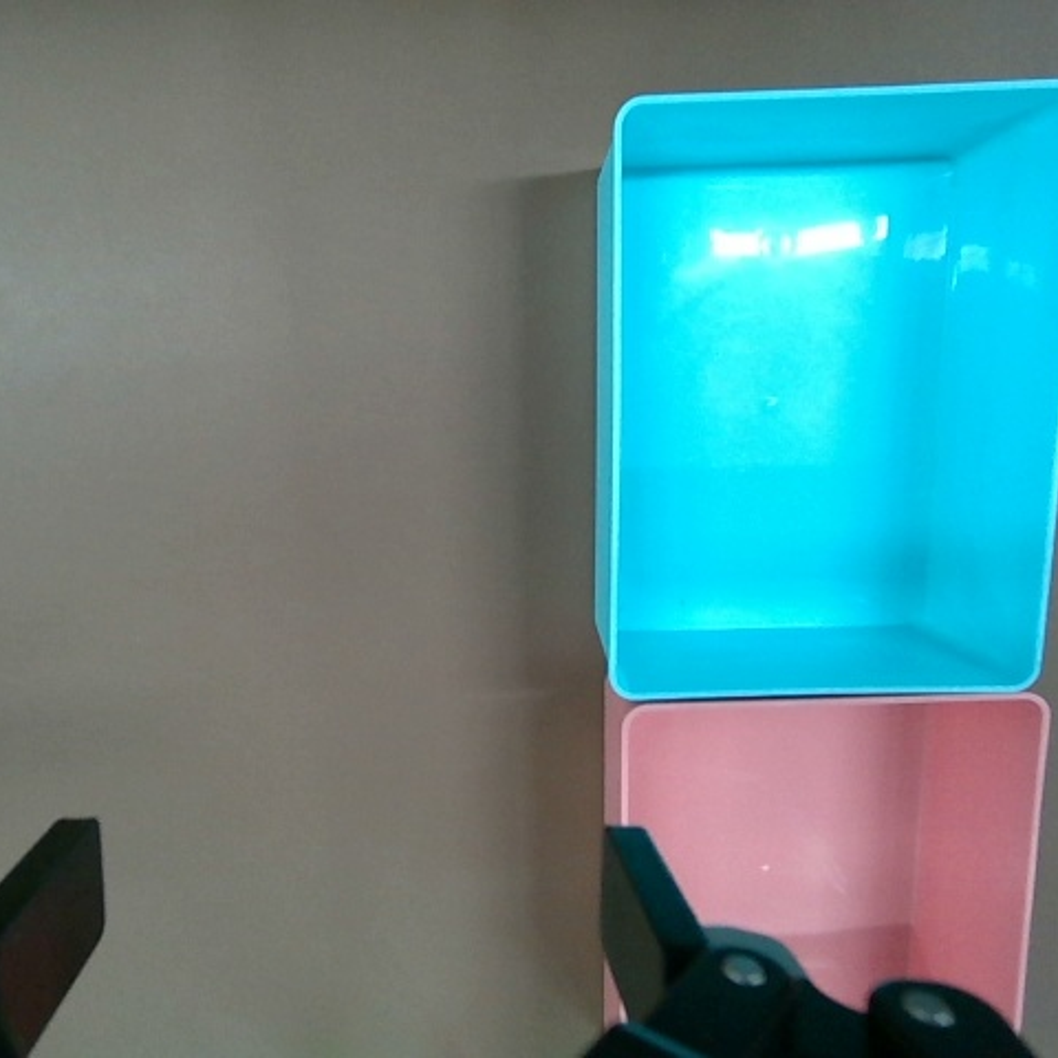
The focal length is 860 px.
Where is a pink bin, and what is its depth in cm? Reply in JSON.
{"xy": [858, 832], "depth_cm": 59.5}
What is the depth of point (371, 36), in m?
0.517
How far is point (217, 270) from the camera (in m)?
0.543
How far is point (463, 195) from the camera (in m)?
0.531
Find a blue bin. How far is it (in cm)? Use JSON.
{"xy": [838, 265], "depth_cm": 53.4}
